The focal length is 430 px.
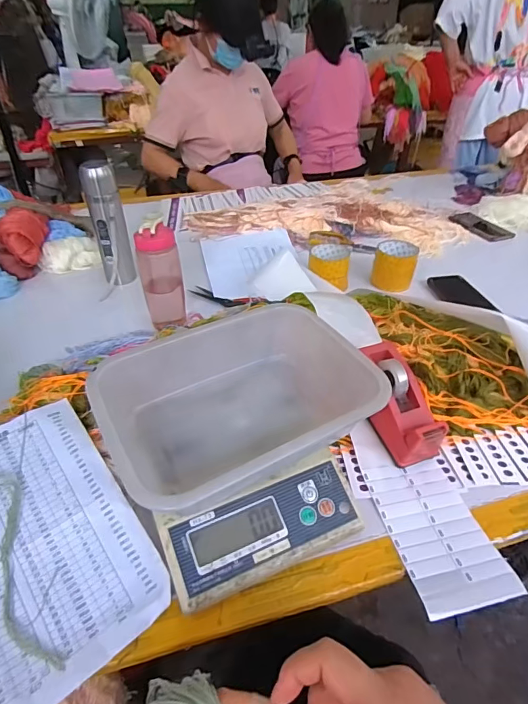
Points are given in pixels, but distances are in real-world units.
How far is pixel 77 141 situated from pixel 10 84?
346mm

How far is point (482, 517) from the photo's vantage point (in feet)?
1.61

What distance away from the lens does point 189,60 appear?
1.31 metres

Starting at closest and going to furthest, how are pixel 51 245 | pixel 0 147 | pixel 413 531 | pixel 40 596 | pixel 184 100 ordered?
1. pixel 40 596
2. pixel 413 531
3. pixel 51 245
4. pixel 184 100
5. pixel 0 147

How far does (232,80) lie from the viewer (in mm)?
1397

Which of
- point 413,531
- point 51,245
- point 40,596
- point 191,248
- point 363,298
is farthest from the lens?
point 191,248

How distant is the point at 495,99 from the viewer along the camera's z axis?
1848mm

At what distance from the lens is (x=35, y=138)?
6.527ft

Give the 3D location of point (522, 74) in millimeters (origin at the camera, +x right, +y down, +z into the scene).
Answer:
(1077, -1156, 1806)

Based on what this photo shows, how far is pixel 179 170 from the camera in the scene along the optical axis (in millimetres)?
1417

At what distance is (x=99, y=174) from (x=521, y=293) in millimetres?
877

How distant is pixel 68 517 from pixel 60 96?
2130 millimetres

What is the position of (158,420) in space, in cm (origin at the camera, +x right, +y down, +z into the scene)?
(-12.0, 7.8, 49.0)

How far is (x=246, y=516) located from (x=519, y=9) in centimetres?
218.8

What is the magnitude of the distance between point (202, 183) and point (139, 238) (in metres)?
0.87

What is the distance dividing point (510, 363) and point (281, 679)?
1.736ft

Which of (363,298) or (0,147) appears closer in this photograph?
(363,298)

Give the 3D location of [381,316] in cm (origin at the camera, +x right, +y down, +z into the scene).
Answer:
(18.4, -5.6, 68.1)

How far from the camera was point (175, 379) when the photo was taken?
513mm

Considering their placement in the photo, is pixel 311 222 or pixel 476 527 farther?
pixel 311 222

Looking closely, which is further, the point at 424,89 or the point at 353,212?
the point at 424,89

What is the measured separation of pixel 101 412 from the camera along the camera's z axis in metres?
0.42

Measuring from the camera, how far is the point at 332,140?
78.21 inches
